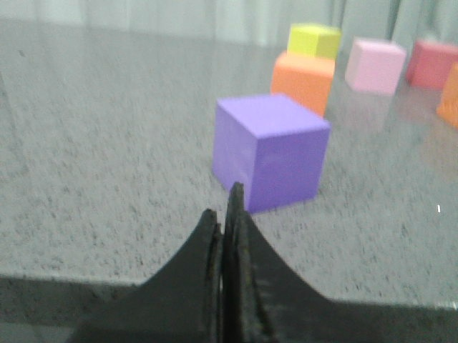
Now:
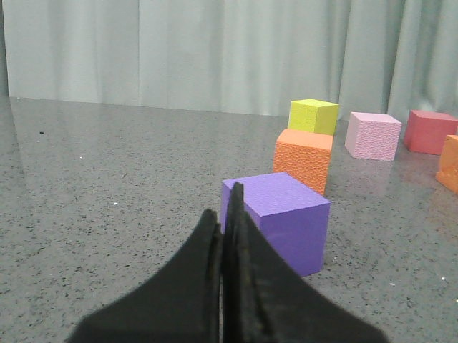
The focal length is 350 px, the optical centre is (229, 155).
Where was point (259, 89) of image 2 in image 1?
[257, 14]
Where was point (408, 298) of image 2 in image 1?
[403, 227]
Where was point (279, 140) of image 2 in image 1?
[278, 64]
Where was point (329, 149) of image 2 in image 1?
[330, 76]
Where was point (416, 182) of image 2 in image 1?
[416, 116]
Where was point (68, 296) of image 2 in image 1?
[55, 217]
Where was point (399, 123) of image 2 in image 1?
[403, 55]
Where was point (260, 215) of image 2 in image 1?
[256, 137]
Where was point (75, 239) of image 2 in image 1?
[61, 161]
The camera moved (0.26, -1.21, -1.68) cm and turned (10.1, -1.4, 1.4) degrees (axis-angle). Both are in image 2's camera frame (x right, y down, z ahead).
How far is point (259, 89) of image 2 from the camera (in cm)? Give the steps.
Match in image 1: (257, 14)
Lens distortion: small
Corrected for the turn = (257, 14) rotated by (-10.1, 1.4, -1.4) degrees = (261, 81)
Shift in y = 81 - 89 = -8 px, too small to triangulate
Estimated depth: about 76.7 cm
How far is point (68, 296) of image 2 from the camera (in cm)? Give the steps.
Match in image 1: (55, 217)
Lens distortion: small
Corrected for the turn = (55, 217) rotated by (-10.1, 1.4, -1.4) degrees = (60, 287)
Shift in y = 287 - 296 = -9 px, too small to triangulate
Estimated depth: about 22.9 cm
